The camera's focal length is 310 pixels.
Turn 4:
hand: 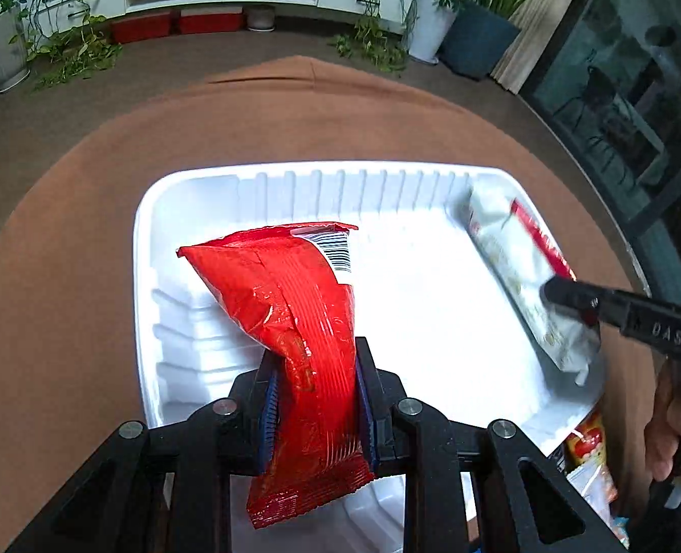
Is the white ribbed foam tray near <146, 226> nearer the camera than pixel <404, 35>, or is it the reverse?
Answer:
The white ribbed foam tray near <146, 226>
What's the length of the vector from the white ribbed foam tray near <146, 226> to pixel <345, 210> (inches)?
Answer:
5.4 in
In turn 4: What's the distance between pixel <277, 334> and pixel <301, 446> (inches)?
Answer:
1.5 in
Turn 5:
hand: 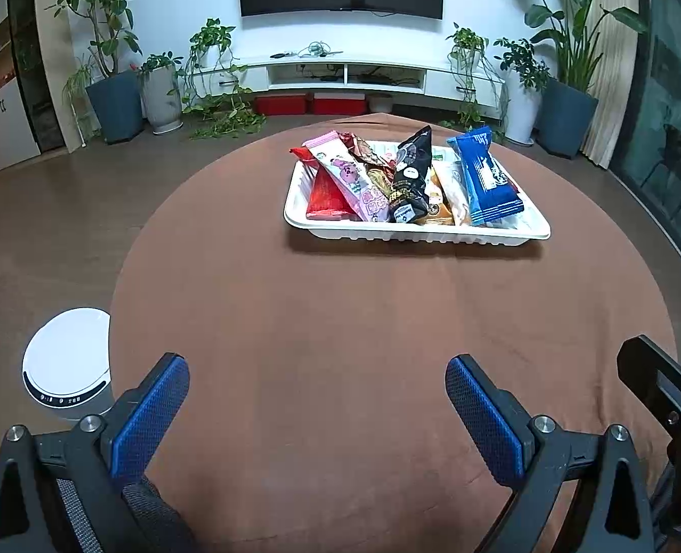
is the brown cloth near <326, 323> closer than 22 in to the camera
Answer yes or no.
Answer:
Yes
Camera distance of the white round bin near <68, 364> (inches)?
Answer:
16.4 in
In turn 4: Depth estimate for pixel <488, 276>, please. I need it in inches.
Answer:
9.6 in
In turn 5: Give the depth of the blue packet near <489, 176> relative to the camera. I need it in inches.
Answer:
11.5 in
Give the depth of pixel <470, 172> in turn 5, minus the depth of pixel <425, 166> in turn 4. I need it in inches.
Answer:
3.1 in
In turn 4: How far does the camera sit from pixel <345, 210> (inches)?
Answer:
9.0 in
